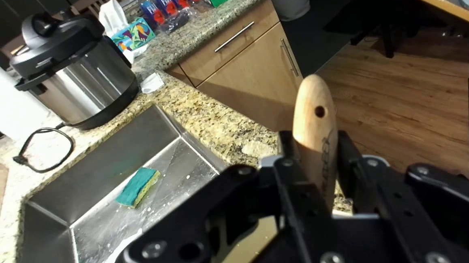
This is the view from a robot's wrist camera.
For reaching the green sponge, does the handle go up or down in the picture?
Down.
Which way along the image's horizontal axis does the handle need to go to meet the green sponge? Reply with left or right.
Left.
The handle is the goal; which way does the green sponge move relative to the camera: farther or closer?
Closer.
